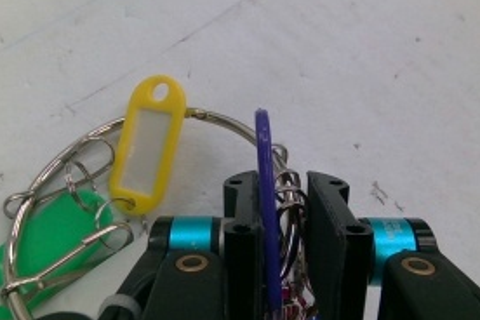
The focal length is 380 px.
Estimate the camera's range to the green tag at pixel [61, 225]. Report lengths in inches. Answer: About 4.8 inches.
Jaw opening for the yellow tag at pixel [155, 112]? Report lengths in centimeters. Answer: About 1.9 centimeters.
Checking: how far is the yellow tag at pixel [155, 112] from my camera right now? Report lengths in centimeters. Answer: About 12.7 centimeters.
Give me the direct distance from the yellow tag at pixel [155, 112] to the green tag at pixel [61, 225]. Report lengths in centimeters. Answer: About 4.8 centimeters.
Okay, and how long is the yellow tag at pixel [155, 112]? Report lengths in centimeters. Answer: About 5.0 centimeters.
